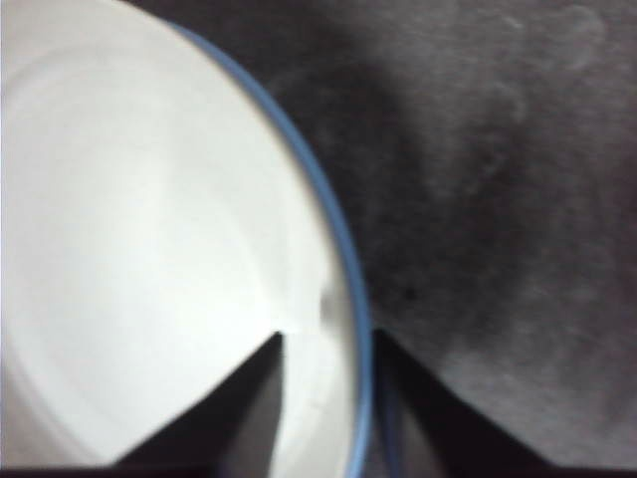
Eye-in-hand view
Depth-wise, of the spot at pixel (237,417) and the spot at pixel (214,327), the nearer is the spot at pixel (237,417).
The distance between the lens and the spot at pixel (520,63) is 10.8 centimetres.
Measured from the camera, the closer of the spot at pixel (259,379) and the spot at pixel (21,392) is the spot at pixel (259,379).
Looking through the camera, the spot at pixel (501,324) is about 12.0 centimetres away.
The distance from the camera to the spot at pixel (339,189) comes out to 13.4 centimetres.
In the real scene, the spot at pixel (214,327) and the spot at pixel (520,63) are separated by 11.9 centimetres, point to point.
